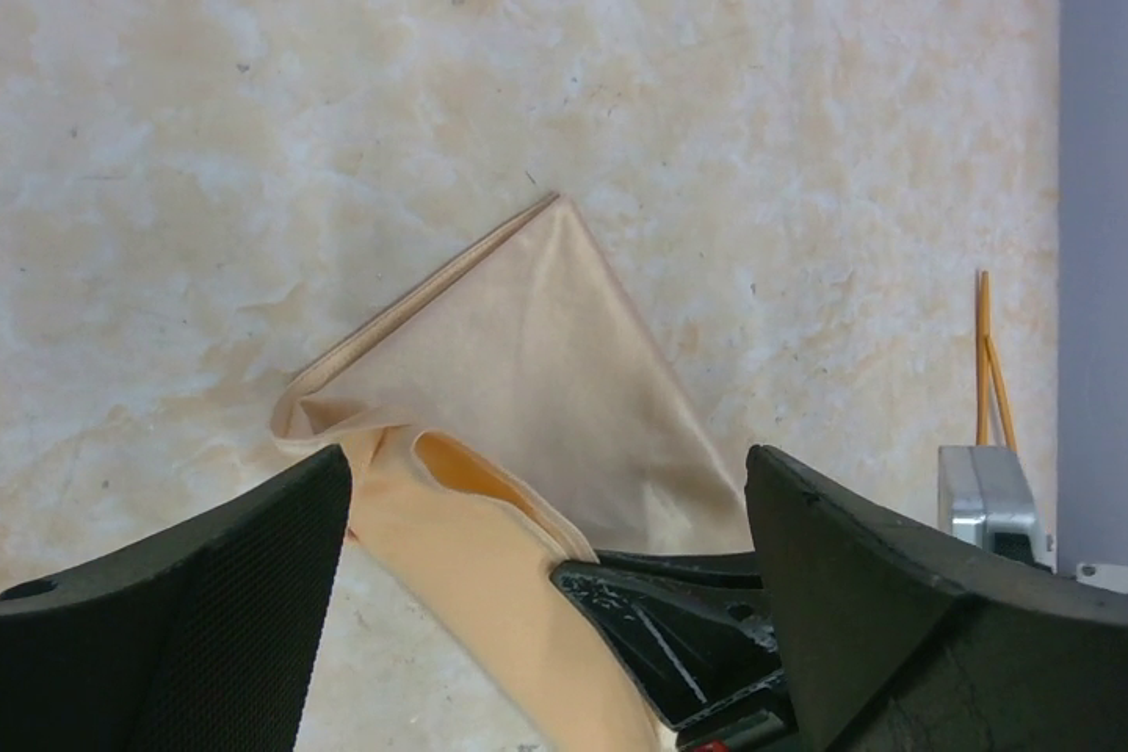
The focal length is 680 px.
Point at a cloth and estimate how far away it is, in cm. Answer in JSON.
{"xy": [497, 400], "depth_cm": 32.1}
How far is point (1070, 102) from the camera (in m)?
0.581
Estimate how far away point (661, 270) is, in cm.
36.6
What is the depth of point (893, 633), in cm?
8.5
